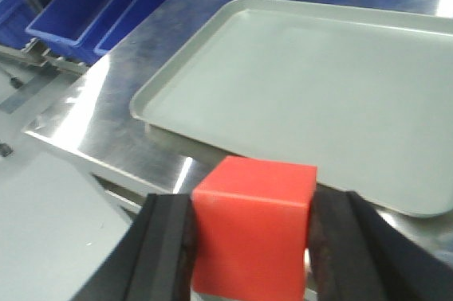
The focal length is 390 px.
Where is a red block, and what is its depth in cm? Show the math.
Location: (253, 231)
Edges: (197, 226), (307, 238)
Apparent size = sqrt((307 - 197)^2 + (238 - 226)^2) = 111 px
Actual size ≈ 3.0 cm
Depth = focal length * actual size / apparent size = 390 * 3.0 / 111 = 10.5 cm
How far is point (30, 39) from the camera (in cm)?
171.7
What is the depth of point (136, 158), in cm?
38.2
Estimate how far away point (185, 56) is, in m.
0.479
